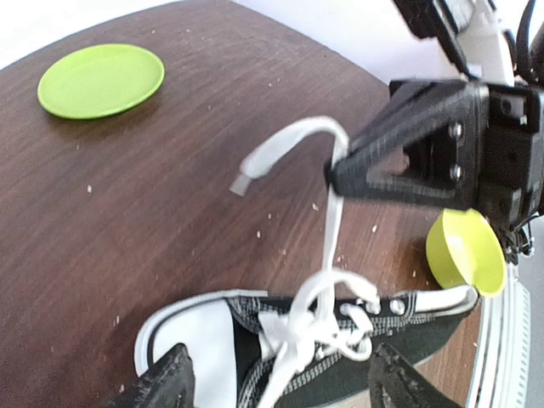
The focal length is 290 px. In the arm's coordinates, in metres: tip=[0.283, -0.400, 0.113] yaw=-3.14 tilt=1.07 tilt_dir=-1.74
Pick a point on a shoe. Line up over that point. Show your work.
Shoe: pixel (265, 350)
Going straight down, the gripper lands at: (248, 370)
Gap right in the image: about 0.009 m
Gap up in the image: about 0.012 m
Image right, in the arm's axes = (cos(yaw), sin(yaw)) = (cos(-3.14), sin(-3.14)) = (-1.000, -0.002)
Image up, in the arm's axes = (-sin(yaw), cos(yaw)) = (0.002, -1.000)
Move = gap right * image right + gap up * image up = 0.009 * (-1.000, -0.002) + 0.012 * (0.002, -1.000) = (-0.009, -0.012) m
Goal = tip + move = (0.283, -0.400) + (-0.009, -0.012) = (0.274, -0.412) m
Length of the move = sqrt((-0.009)^2 + (-0.012)^2) = 0.015 m
Lined up before moving (within 0.02 m)? 0.015 < 0.02, so yes
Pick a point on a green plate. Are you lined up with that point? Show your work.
Green plate: pixel (99, 81)
Going straight down, the gripper lands at: (248, 370)
Gap right in the image: about -0.199 m
Gap up in the image: about 0.264 m
Image right, in the arm's axes = (cos(yaw), sin(yaw)) = (cos(-3.14), sin(-3.14)) = (-1.000, -0.002)
Image up, in the arm's axes = (-sin(yaw), cos(yaw)) = (0.002, -1.000)
Move = gap right * image right + gap up * image up = -0.199 * (-1.000, -0.002) + 0.264 * (0.002, -1.000) = (0.200, -0.264) m
Goal = tip + move = (0.283, -0.400) + (0.200, -0.264) = (0.483, -0.664) m
Length of the move = sqrt(0.200^2 + (-0.264)^2) = 0.331 m
Lined up (within 0.02 m)? 0.331 >= 0.02, so no
